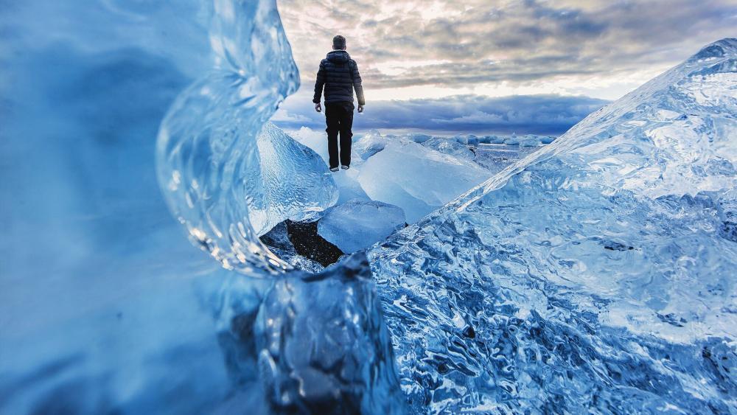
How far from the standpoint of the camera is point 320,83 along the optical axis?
435cm

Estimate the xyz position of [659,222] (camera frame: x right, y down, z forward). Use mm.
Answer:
(910, 48, 1116)

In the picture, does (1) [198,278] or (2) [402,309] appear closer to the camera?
(1) [198,278]

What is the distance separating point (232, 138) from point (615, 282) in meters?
1.14

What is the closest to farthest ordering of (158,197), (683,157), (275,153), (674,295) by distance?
(158,197) → (674,295) → (683,157) → (275,153)

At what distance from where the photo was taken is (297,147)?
3316 mm

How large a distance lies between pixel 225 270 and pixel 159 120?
32 centimetres

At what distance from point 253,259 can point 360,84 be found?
400 centimetres

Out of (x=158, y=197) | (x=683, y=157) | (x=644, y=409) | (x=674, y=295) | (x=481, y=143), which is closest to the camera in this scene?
(x=158, y=197)

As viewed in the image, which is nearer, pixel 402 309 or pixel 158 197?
pixel 158 197

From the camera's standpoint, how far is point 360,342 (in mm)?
667

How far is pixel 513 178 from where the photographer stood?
1260 millimetres

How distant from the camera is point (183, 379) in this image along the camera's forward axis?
59 centimetres

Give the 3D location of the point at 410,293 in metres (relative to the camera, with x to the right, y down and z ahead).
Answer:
(0.14, 0.28, 1.16)

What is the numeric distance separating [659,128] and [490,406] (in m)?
1.09

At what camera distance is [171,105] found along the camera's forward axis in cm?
71

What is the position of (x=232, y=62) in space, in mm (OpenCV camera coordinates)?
(-296, -316, 776)

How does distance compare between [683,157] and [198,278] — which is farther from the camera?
[683,157]

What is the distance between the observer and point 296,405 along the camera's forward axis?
1.96 ft

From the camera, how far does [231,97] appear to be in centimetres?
79

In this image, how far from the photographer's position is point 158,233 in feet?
2.24

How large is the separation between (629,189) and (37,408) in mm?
1532

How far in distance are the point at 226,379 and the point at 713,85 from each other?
179 centimetres
